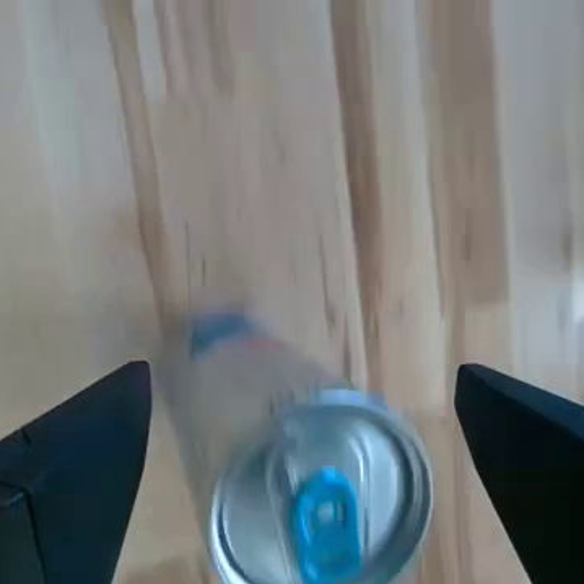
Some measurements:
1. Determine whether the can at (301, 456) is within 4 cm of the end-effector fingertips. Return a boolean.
True
